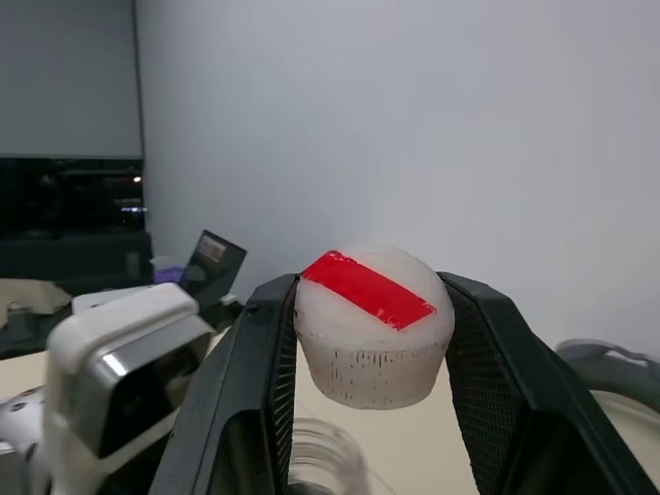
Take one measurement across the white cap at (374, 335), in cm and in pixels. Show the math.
Real span: about 3.4 cm
Endpoints: (374, 251), (374, 409)
Apparent span = 409 - 251 = 158 px
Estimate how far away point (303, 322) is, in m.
0.084
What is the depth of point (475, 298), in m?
0.077
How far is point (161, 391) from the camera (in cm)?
12.9
